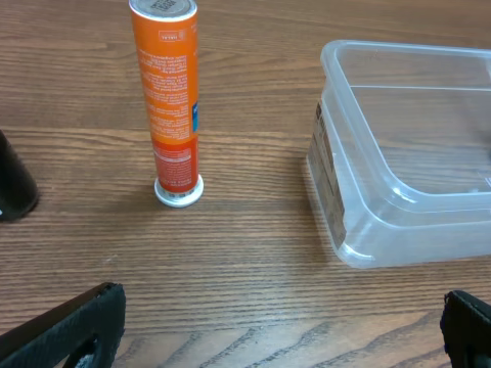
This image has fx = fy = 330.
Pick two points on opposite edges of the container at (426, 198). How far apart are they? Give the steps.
True size ~ 15.3 cm
Edge pixels: (458, 48), (458, 258)
Apparent size = 258 - 48 = 210 px
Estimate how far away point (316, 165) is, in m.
0.253
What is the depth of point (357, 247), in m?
0.212
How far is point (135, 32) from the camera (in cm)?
14.0
